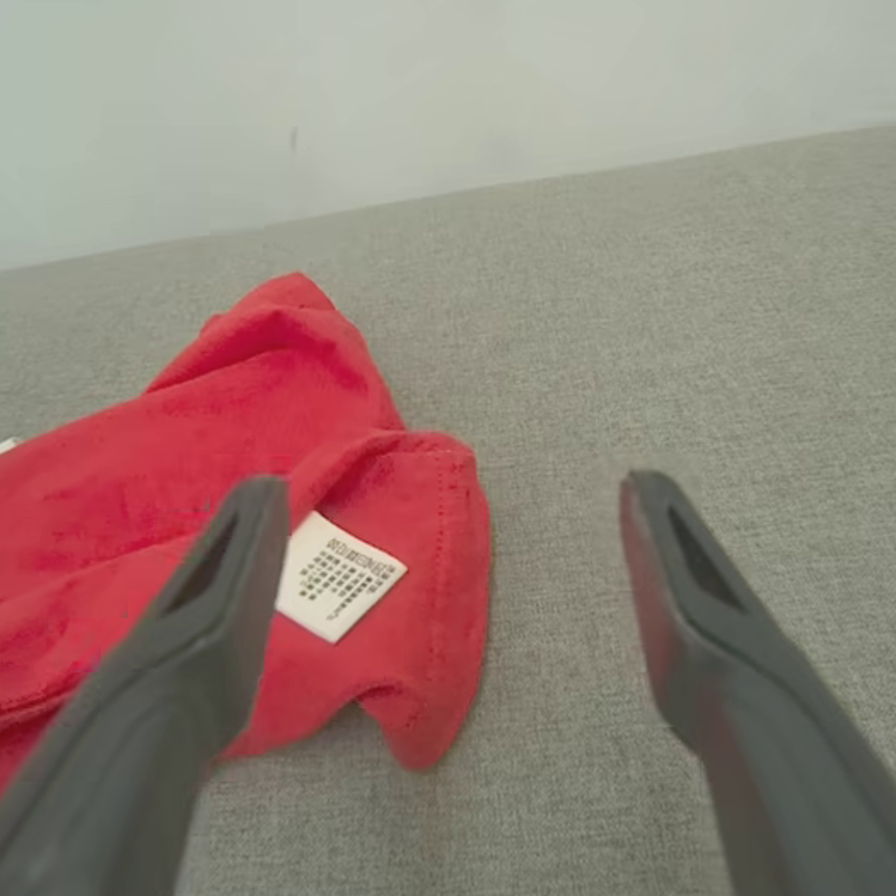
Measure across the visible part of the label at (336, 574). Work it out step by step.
Physical size ~ 2.6 cm
Endpoints: (305, 629), (357, 539)
Size in the image = sqrt((357 - 305)**2 + (629 - 539)**2) = 104 px
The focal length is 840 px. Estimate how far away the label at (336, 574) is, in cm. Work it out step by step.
Distance = focal length * physical size / size in the image = 840 * 2.6 / 104 = 21.0 cm
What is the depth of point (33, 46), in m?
0.567
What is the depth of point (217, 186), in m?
0.629
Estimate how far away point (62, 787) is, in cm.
6.6
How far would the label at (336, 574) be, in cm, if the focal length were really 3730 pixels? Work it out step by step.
Distance = focal length * physical size / size in the image = 3730 * 2.6 / 104 = 93.2 cm
